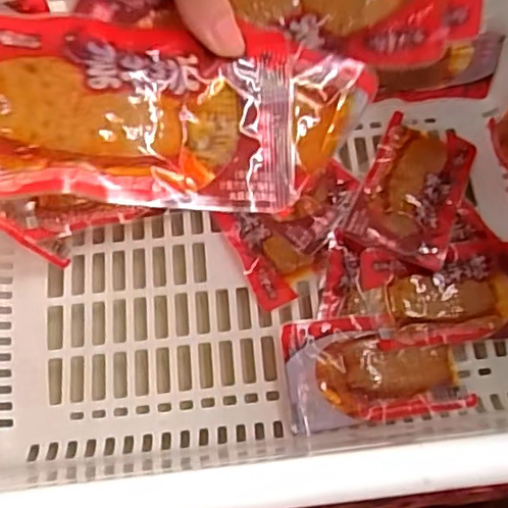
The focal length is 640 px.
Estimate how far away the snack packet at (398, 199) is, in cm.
42.7
